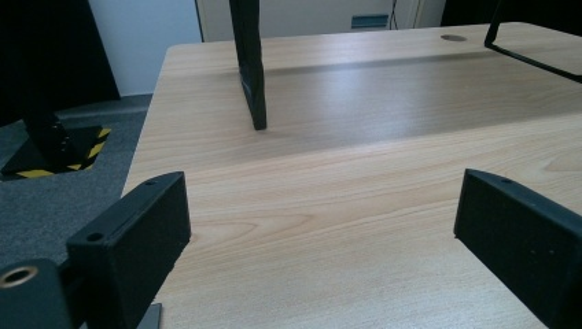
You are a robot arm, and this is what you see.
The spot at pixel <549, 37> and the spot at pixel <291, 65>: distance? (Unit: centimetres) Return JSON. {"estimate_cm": 57.9}
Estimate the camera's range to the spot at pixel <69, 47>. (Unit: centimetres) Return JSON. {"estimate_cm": 151.2}
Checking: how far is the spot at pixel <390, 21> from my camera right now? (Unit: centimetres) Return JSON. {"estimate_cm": 168.2}
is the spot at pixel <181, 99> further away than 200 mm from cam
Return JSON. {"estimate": true}
